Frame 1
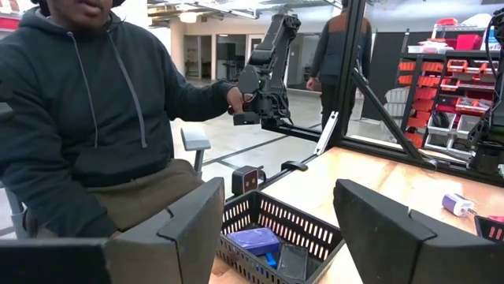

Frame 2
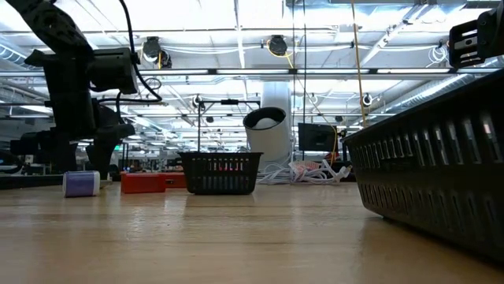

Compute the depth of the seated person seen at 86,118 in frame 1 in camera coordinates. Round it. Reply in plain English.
Around 44 centimeters.
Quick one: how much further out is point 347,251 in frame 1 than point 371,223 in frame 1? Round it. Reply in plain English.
Point 347,251 in frame 1 is farther by 28 centimeters.
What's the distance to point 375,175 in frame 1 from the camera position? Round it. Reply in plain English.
About 60 centimeters from the camera.
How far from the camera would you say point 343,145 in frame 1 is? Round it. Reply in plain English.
I'd estimate 78 centimeters.
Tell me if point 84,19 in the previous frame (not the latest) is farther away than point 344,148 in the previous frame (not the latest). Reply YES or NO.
NO
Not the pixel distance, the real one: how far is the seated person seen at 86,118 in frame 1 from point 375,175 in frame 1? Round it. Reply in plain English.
~61 centimeters
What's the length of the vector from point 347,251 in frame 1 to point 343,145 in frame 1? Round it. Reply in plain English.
Estimated: 47 centimeters.
